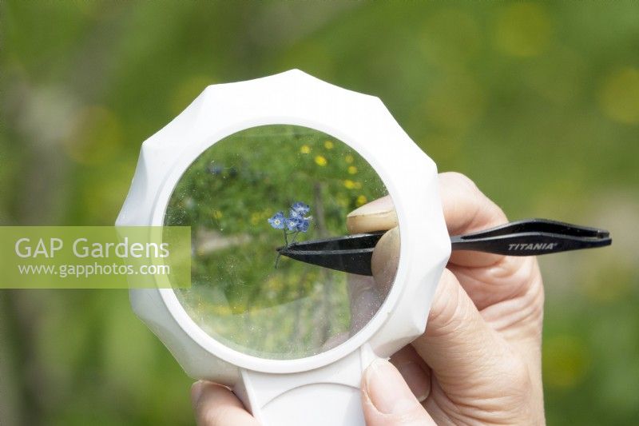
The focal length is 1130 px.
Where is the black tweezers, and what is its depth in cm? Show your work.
Location: (478, 240)
Endpoints: (279, 252), (608, 233)
Span in pixels = sqrt((608 - 279)**2 + (252 - 233)**2) = 330 px
True span ~ 9.3 cm
Depth = focal length * true span / span in pixels = 1130 * 9.3 / 330 = 31.8 cm
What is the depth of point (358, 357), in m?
0.297
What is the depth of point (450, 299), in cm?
31.6
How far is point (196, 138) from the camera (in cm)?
29.1
